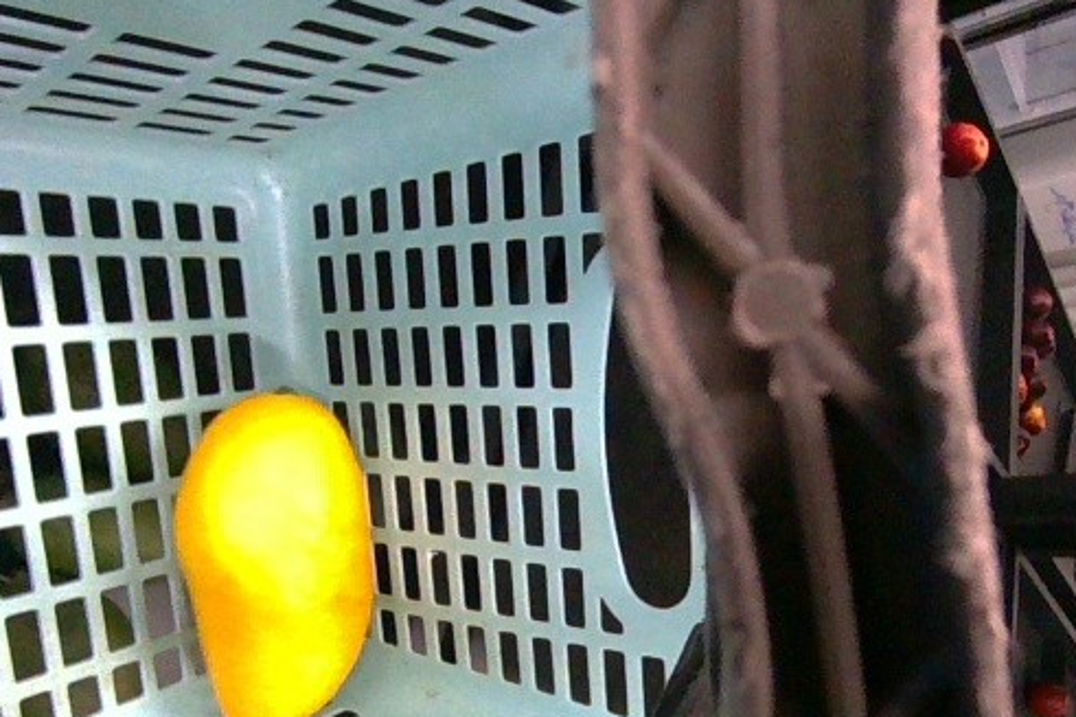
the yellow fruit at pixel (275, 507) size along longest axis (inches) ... 4.4
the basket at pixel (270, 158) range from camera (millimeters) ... 305
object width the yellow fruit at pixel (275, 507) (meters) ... 0.060
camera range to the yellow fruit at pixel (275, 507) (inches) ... 11.3
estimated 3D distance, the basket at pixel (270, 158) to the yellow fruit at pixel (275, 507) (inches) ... 4.8
